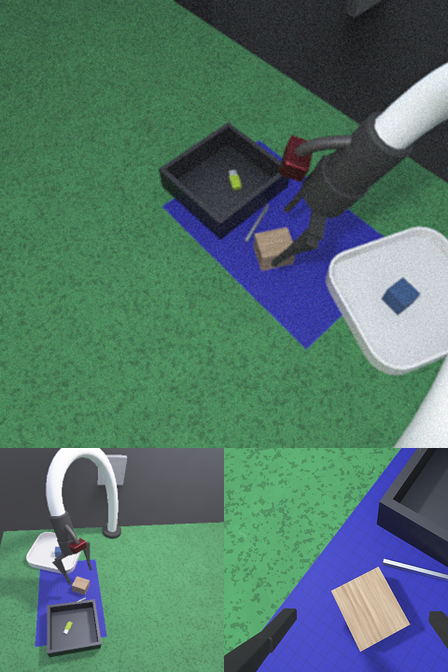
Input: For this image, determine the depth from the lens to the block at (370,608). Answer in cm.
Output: 16.4 centimeters.
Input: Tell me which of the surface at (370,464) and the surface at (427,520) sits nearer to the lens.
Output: That would be the surface at (427,520).
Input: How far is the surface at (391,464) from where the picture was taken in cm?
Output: It's roughly 23.5 centimeters from the lens.
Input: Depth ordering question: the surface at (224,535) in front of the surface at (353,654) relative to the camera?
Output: No.
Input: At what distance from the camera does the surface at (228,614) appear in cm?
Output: Its depth is about 21.7 centimeters.
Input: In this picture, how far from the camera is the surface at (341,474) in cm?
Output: Maybe 23.9 centimeters.
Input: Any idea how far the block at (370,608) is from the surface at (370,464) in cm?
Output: 15.9 centimeters or so.
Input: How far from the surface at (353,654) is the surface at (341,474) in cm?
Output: 18.2 centimeters
